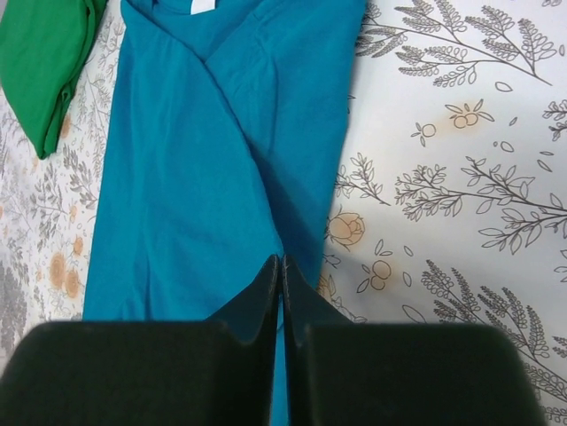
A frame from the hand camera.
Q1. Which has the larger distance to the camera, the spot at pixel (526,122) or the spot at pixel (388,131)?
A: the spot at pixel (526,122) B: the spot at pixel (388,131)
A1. B

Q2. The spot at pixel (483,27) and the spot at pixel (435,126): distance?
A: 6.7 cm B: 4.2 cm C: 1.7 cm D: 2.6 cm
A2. B

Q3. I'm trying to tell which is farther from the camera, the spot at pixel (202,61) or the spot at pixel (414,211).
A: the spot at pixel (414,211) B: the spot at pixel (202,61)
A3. B

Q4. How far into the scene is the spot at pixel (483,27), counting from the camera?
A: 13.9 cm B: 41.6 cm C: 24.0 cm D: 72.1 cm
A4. A

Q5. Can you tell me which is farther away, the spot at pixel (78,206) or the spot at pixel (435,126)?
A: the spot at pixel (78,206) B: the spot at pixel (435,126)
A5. A

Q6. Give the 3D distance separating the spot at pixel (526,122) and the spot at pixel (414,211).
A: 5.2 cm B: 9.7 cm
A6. A

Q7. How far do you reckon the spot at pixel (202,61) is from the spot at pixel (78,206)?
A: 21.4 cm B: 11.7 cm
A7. A

